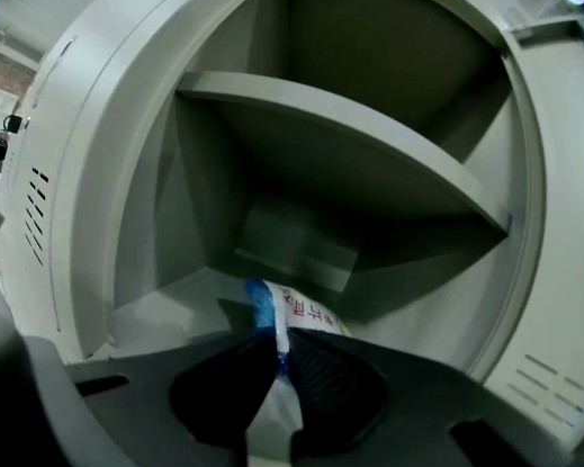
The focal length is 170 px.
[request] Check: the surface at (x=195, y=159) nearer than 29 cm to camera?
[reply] Yes
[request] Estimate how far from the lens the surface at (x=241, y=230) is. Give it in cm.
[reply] The depth is 44.1 cm.
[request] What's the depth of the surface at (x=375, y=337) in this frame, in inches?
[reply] I'd say 9.4 in.
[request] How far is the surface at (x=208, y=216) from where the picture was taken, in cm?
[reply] Around 24.7 cm.
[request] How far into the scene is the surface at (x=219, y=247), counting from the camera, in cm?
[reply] 33.3 cm or so.
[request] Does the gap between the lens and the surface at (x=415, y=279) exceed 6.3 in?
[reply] Yes
